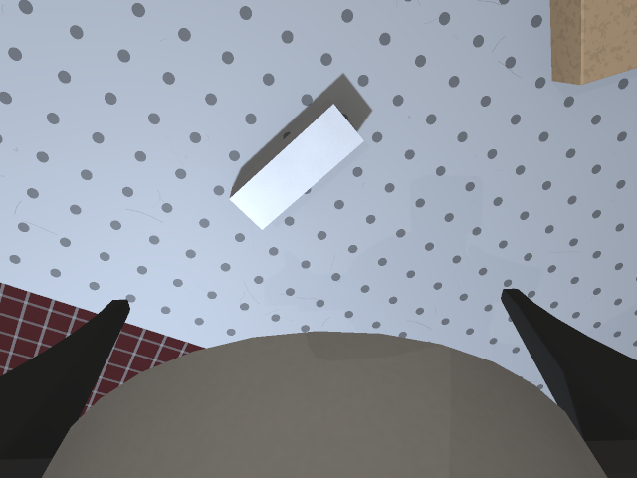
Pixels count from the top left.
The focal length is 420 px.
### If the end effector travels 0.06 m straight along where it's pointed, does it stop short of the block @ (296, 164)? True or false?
True

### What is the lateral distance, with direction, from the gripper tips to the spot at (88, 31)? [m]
0.106 m to the left

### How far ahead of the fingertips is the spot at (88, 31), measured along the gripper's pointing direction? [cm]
12.9 cm

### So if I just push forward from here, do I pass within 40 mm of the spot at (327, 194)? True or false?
True

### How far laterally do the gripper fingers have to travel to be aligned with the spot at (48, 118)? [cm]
13.4 cm to the left

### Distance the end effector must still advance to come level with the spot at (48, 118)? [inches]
4.9 in

